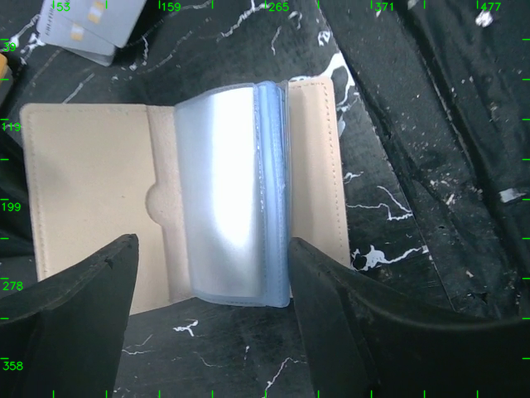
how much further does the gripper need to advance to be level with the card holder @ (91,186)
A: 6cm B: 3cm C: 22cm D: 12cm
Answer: B
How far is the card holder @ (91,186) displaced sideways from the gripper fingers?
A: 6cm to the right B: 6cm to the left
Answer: B
